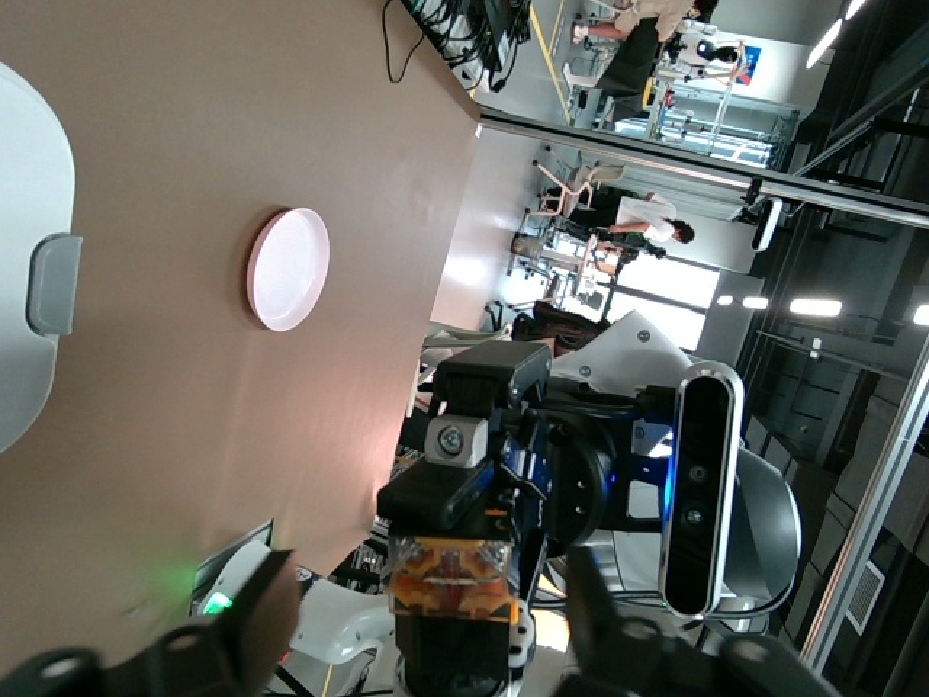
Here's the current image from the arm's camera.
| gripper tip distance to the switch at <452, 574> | 3.0 centimeters |
